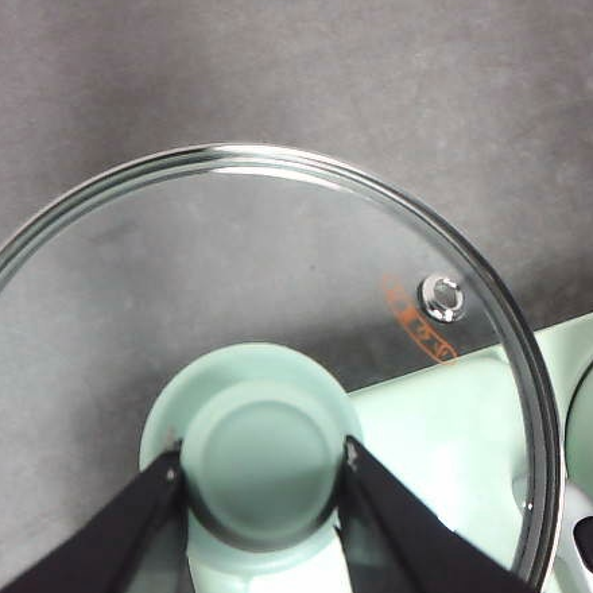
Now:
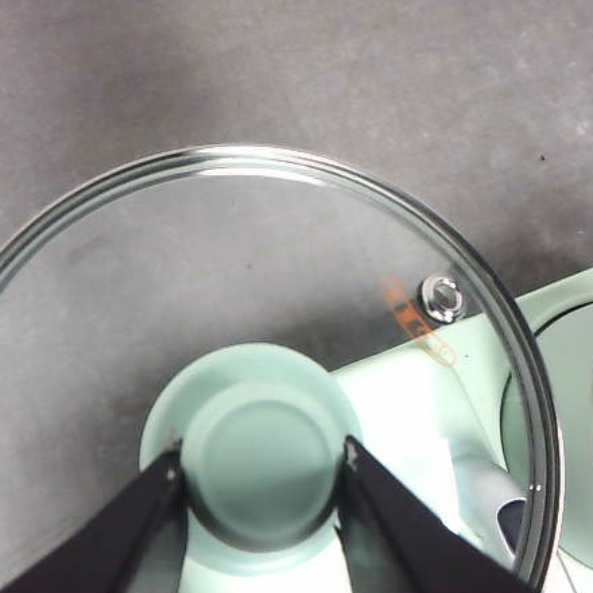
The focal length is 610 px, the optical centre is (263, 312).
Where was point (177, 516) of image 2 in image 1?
on the gripper
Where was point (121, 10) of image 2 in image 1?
[199, 7]
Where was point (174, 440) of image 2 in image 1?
on the gripper
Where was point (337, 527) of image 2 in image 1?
on the gripper
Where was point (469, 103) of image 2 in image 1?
[538, 119]
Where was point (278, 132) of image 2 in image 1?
[347, 137]
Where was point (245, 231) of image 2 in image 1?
[310, 233]
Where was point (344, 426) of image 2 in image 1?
on the gripper
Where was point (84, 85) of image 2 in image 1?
[159, 80]
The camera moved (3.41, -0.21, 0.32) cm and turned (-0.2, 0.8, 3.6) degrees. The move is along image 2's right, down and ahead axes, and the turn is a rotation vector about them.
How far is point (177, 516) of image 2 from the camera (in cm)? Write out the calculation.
Same point in image 1: it moves with the camera, so can't triangulate
Depth by eye ≈ 10.4 cm
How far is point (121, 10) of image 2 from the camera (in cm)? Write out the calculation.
Same point in image 1: (199, 7)
Lens distortion: small
With the camera's turn undone = (199, 7) rotated by (0.2, -0.8, -3.6) degrees = (171, 9)
Disparity in x = 171 − 121 = 50 px
Pixels from centre = 171 − 263 = -92 px
Depth = (focal length × move right − pixels from centre × move ahead) / disparity = (610 × 3.41 − (-92) × 0.32) / 50 = (2080.1 − (-29.44)) / 50 = 2109.54 / 50 = 42.2 cm
